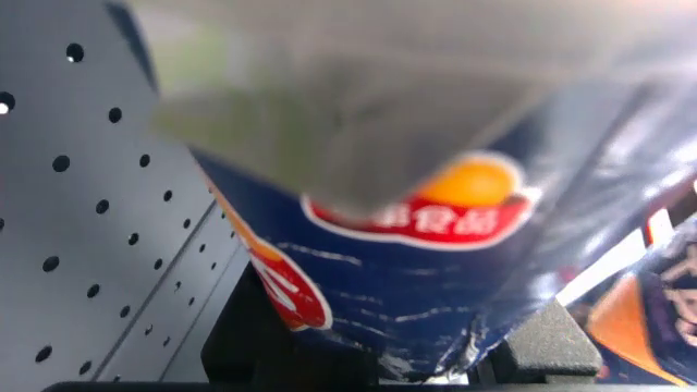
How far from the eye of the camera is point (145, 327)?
17.4cm

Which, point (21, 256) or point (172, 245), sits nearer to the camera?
point (21, 256)

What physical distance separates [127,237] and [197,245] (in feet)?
0.179

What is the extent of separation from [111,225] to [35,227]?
2.9 centimetres

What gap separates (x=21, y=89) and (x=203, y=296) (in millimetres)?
151

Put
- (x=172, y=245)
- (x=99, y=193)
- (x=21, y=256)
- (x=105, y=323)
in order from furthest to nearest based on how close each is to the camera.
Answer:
1. (x=172, y=245)
2. (x=105, y=323)
3. (x=99, y=193)
4. (x=21, y=256)

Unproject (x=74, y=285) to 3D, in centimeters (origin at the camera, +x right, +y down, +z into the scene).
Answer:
(-9.8, 3.0, 12.8)

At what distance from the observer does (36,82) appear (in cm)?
10.0

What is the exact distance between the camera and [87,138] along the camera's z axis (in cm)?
11.8

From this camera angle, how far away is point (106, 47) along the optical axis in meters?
0.118

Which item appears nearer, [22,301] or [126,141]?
[22,301]

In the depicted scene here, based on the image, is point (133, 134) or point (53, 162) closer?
point (53, 162)

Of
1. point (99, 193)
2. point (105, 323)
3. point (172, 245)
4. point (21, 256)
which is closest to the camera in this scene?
point (21, 256)

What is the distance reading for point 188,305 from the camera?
0.676 feet

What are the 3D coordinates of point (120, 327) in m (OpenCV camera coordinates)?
(-0.100, 0.055, 0.157)

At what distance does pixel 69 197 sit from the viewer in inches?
4.61

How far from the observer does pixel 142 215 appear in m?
0.151

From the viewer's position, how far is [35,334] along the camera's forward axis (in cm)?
11.9

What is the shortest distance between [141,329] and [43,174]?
94mm

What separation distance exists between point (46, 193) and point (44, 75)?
1.37 inches

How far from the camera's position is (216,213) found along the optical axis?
211 mm

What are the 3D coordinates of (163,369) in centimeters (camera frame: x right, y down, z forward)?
(-10.3, 9.4, 20.0)

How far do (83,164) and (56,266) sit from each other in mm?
35
